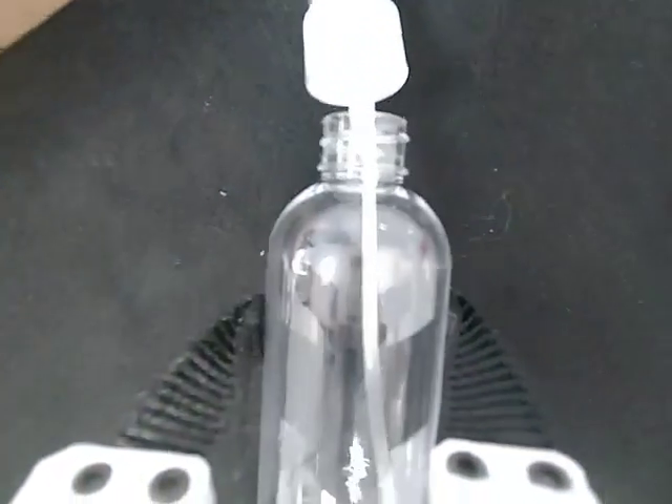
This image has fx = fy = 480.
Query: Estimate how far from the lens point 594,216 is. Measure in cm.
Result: 14.9 cm
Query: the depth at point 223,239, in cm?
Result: 15.1 cm
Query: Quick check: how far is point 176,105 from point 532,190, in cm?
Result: 11.1 cm
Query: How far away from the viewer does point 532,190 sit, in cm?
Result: 14.7 cm
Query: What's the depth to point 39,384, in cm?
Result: 15.7 cm
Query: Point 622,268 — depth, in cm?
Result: 15.2 cm
